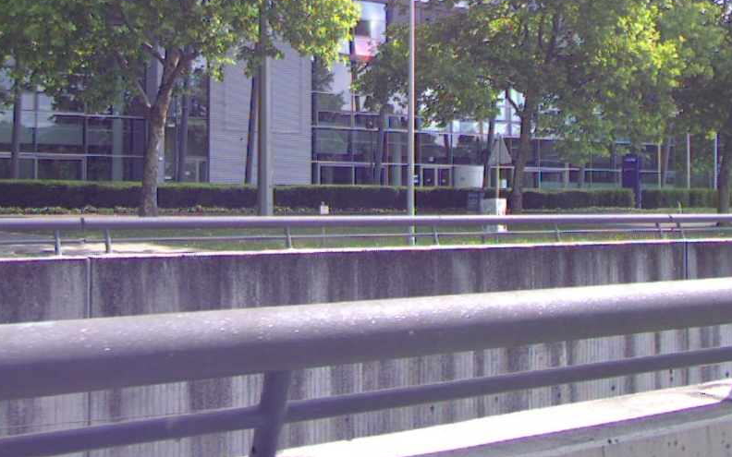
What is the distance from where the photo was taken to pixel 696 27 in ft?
110

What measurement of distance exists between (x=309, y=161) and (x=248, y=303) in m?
40.5

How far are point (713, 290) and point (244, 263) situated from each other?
917 cm

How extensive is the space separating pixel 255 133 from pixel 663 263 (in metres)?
35.4

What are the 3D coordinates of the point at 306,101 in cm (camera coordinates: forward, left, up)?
(5065, 345, 690)

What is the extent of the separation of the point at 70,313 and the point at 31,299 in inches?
18.5

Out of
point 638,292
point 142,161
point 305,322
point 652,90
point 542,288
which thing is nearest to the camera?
point 305,322

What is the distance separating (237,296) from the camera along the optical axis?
10841mm

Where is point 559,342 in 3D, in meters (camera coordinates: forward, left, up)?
(14.12, -2.81, -1.61)

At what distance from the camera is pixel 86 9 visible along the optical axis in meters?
20.2

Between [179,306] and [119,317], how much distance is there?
73 cm

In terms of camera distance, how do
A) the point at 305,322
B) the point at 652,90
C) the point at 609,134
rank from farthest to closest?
1. the point at 652,90
2. the point at 609,134
3. the point at 305,322

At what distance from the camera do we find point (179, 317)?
10.3 m

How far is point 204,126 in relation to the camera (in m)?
51.1

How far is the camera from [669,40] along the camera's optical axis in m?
33.4

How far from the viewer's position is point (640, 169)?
51776 mm

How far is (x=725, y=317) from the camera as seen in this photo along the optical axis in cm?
1662

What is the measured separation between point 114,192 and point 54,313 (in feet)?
78.9

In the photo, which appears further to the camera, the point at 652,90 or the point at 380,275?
the point at 652,90

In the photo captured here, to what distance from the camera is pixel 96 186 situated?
3221cm

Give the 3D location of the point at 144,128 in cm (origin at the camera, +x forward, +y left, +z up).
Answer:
(4662, 1169, 501)

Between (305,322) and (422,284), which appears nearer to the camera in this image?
(305,322)

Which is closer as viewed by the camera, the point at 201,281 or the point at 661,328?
the point at 201,281
